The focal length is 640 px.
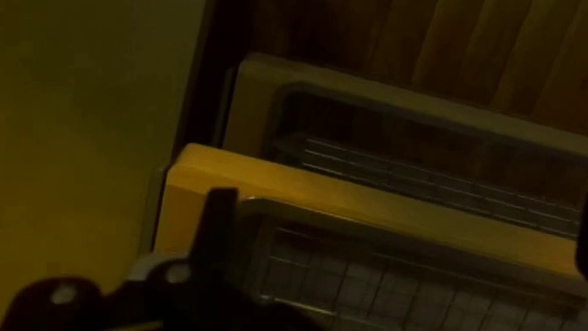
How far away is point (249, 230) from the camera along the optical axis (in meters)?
0.38

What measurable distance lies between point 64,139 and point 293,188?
0.25 metres

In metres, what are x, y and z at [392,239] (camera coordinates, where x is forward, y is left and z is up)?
(0.369, -0.057, -0.043)

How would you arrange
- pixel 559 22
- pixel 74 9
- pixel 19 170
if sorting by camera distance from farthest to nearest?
1. pixel 559 22
2. pixel 19 170
3. pixel 74 9

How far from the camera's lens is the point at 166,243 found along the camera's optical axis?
0.36 meters

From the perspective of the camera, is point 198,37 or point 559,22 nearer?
point 198,37

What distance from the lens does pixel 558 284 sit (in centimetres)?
37.8

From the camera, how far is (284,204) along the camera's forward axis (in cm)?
36.3

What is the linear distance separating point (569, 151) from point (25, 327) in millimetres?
582

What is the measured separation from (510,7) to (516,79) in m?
0.11

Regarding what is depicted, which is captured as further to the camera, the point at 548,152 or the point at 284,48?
the point at 284,48

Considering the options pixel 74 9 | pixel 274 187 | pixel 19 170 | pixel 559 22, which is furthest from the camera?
pixel 559 22

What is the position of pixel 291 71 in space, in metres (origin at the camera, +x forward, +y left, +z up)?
(0.572, 0.002, 0.085)

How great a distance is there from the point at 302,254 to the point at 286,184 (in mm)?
53

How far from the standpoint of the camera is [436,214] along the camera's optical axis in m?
0.39

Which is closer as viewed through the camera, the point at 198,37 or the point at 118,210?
the point at 198,37

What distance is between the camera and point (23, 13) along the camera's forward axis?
1.622ft

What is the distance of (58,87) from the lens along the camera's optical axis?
0.52 m

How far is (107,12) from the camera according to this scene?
1.590 ft

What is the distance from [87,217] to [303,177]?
0.26m

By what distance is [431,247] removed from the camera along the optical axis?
0.37 metres

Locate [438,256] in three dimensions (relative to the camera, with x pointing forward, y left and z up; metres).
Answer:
(0.377, -0.085, -0.053)

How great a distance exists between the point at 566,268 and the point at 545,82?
632 millimetres
